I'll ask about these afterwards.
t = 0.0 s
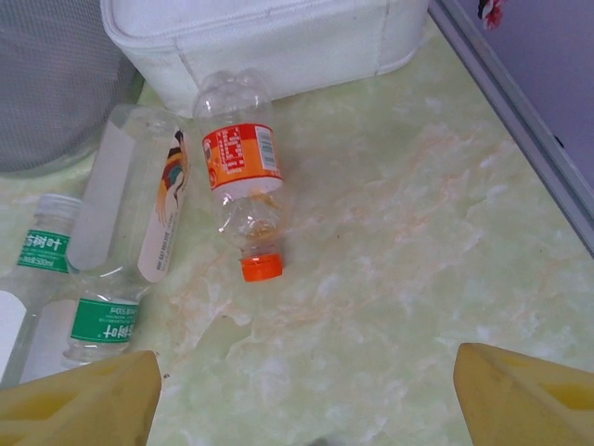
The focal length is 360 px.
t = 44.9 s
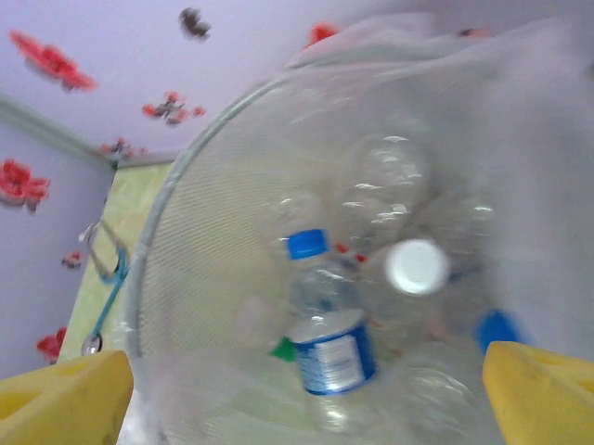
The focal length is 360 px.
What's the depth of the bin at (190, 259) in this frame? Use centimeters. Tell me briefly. Its depth is about 26.9 centimeters.
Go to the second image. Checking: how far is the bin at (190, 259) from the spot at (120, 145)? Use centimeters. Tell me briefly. About 60.7 centimeters apart.
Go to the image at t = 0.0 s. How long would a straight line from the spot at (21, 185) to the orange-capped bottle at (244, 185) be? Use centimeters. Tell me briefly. Straight line: 23.9 centimeters.
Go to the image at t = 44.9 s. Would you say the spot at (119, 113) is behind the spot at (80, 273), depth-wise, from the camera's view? No
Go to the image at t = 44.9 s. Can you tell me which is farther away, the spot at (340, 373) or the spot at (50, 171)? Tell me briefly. the spot at (50, 171)
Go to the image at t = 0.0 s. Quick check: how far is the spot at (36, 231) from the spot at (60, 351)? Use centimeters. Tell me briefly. Best guess: 10.0 centimeters.
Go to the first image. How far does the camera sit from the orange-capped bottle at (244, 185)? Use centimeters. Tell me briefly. It's about 25.3 centimeters away.
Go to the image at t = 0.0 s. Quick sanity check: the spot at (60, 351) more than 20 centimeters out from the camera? Yes
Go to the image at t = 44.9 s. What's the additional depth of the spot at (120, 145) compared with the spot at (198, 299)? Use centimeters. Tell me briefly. Looks like 49.2 centimeters.
